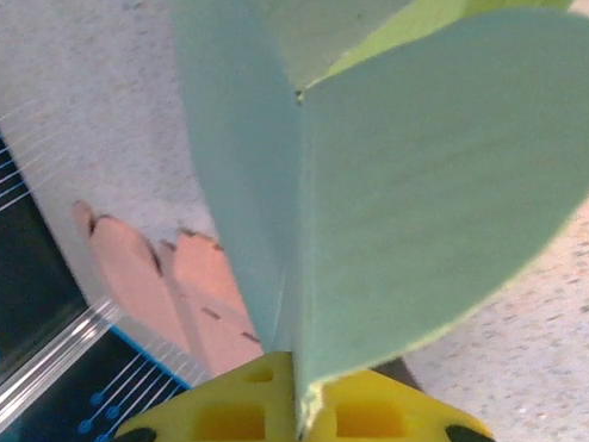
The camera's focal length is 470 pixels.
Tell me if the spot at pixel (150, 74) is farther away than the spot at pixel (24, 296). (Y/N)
N
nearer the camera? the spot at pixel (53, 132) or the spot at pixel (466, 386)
The spot at pixel (466, 386)
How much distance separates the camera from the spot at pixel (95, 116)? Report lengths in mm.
338 millimeters
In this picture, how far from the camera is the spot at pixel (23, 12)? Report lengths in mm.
305 millimeters
